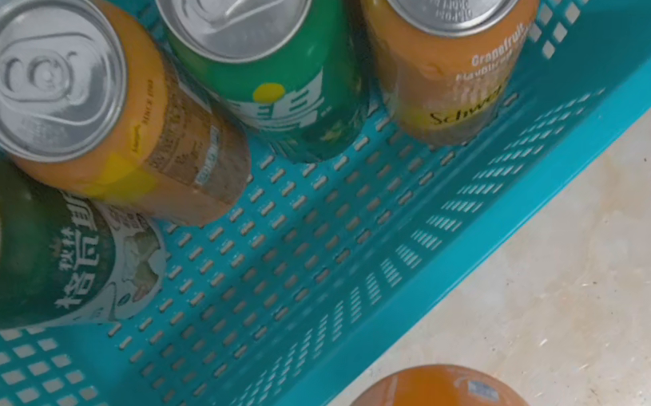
Input: Let me know the depth of pixel <145, 236>.
Options: 607mm | 283mm
Output: 283mm
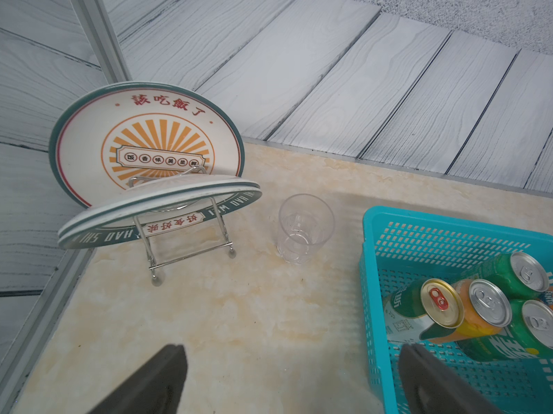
Input: Let me know the depth of pixel <190, 196>.
Options: 510mm | 190mm | 311mm
Output: 190mm
